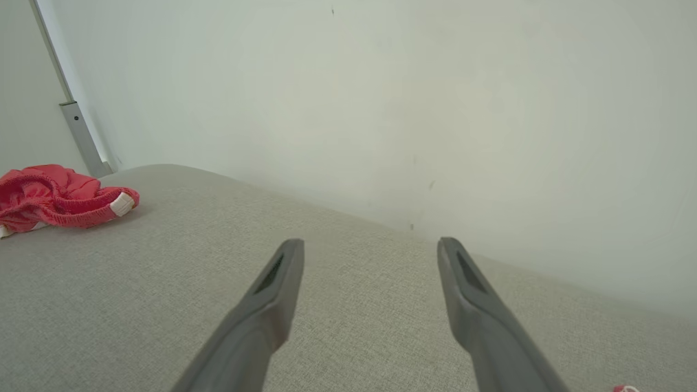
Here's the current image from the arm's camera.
Input: i need the depth for the surface at 145,38
(Unit: inches) Round it.
Output: 31 inches
Input: Distance of the surface at 339,97 relative to the garment at 46,196 (inches)? Round it.
Output: 16 inches
Input: how far is the surface at 145,38 from the surface at 502,135 in real life
(Unit: inches) Round it.
Output: 31 inches
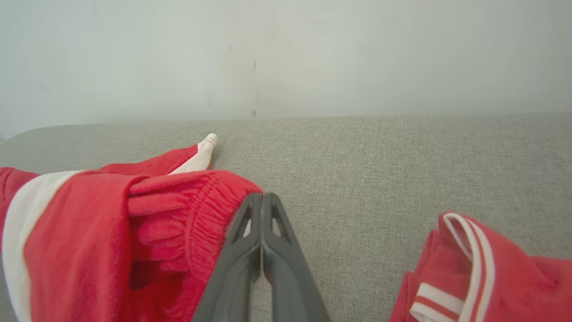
Input: i need the depth for the cloth at 97,234
(Unit: inches) Round it.
Output: 4 inches
Input: Distance of the surface at 300,58 relative to the cloth at 97,234 (inches)? Round it.
Output: 15 inches
Input: how far is the surface at 269,9 from the surface at 60,191 in real life
(Unit: inches) Round it.
Output: 14 inches
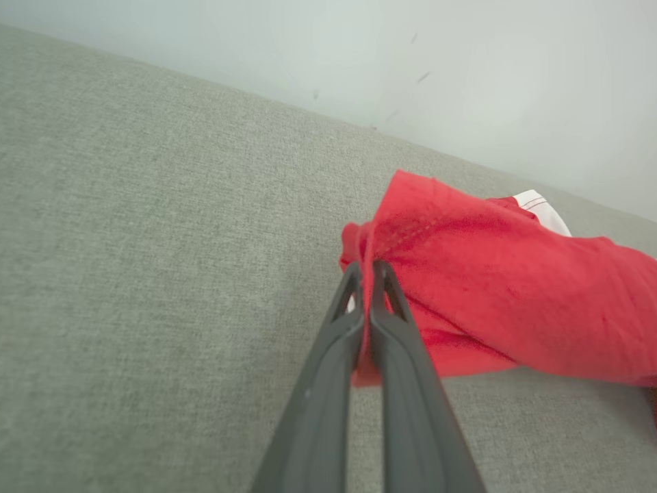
Input: i need the depth for the red cloth at 527,302
(Unit: inches) Round it.
Output: 4 inches
Input: Distance of the red cloth at 527,302 relative to the surface at 406,72 (inches)? Round it.
Output: 14 inches
Input: how far is the surface at 236,51 from the surface at 18,454 in real life
(Unit: inches) Round it.
Output: 15 inches
